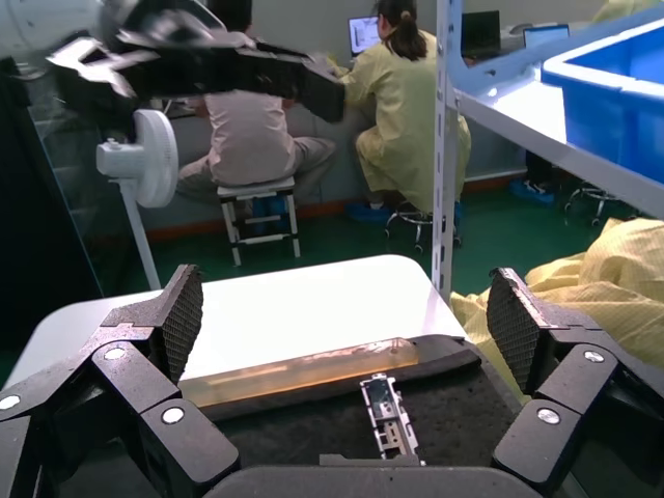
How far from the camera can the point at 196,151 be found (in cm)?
248.3

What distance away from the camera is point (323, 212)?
282.9 cm

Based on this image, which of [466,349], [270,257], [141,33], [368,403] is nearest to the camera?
[141,33]

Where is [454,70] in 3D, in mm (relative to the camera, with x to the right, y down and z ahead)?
(145, -212, 541)

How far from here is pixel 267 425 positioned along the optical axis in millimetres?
443

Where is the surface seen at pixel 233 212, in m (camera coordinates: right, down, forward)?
(-0.533, -0.199, 2.442)

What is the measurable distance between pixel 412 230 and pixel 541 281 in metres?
1.954

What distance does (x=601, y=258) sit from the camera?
646 mm

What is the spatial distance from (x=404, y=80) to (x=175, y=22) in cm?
191.2

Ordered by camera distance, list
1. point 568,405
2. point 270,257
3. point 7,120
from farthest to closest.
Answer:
point 270,257
point 7,120
point 568,405

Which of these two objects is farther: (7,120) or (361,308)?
(7,120)

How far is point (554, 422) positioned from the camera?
81mm

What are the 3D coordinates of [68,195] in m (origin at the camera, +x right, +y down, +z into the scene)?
(-0.994, -0.202, 1.676)

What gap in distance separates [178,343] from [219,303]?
0.556 m

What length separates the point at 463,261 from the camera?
7.576 ft

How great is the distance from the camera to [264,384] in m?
0.491

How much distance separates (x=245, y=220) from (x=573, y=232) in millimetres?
1797

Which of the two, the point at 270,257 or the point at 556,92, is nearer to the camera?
the point at 556,92

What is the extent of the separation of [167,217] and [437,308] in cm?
235.0

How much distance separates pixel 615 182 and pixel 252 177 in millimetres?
1965

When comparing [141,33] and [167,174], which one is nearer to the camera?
[141,33]

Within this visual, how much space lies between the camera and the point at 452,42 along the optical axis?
536 millimetres

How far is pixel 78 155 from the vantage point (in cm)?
185.9
